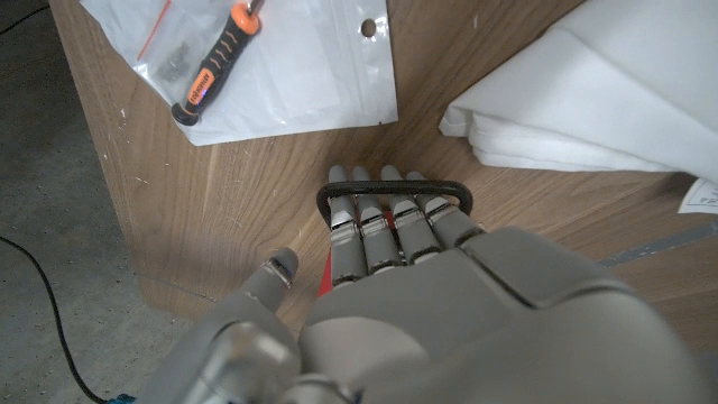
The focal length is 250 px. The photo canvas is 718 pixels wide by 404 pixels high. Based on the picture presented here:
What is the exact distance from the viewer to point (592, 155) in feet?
0.453

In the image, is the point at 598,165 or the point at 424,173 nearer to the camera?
the point at 598,165

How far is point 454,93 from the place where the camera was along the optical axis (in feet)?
0.501

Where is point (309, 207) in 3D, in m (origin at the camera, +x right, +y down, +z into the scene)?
(-0.045, -0.002, 0.252)

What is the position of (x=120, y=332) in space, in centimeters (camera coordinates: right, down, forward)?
(-55.6, 27.2, 59.6)

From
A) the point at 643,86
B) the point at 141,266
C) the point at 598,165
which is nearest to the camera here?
the point at 643,86

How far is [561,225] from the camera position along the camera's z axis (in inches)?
8.39

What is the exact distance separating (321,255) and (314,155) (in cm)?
14.6

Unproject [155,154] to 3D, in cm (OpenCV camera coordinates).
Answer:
(-18.9, -4.8, 23.8)

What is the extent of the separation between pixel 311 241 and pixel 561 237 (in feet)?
0.813

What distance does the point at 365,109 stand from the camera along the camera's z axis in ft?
0.514

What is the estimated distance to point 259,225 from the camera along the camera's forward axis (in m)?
0.292

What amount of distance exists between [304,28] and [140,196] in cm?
28.2

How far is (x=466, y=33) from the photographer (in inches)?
5.17

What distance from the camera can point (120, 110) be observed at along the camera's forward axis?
20.8cm

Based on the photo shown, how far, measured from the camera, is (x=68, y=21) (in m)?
0.164

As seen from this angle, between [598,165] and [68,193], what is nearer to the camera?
[598,165]

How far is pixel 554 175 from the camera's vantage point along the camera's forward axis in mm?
181

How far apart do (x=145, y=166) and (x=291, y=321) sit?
0.385 m

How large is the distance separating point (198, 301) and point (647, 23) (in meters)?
0.687

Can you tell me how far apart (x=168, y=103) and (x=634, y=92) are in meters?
0.279

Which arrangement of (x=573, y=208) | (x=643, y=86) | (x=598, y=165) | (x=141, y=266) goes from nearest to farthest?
(x=643, y=86)
(x=598, y=165)
(x=573, y=208)
(x=141, y=266)

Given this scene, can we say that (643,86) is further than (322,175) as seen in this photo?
No
